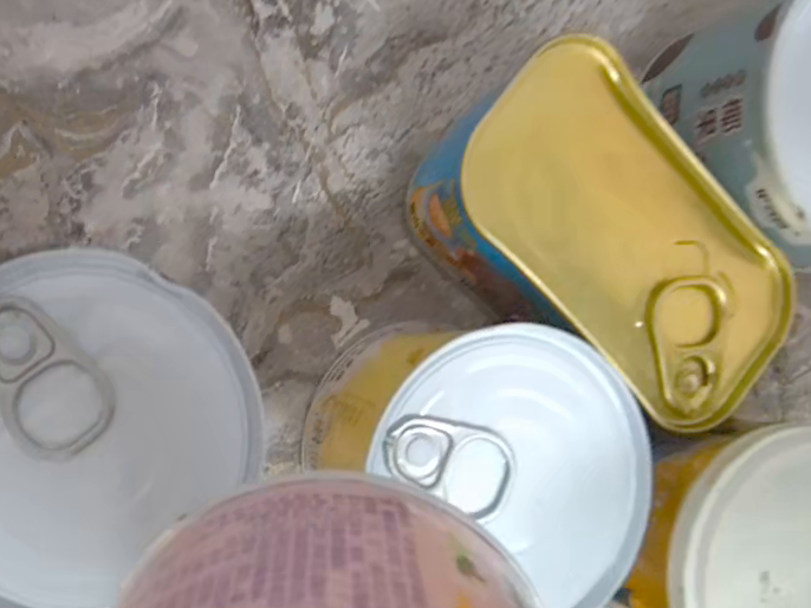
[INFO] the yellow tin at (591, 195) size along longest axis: 4 inches
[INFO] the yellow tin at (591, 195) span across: 2 inches
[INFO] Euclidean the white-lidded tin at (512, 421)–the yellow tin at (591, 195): 2 inches
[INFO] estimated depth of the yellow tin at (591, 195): 8 inches
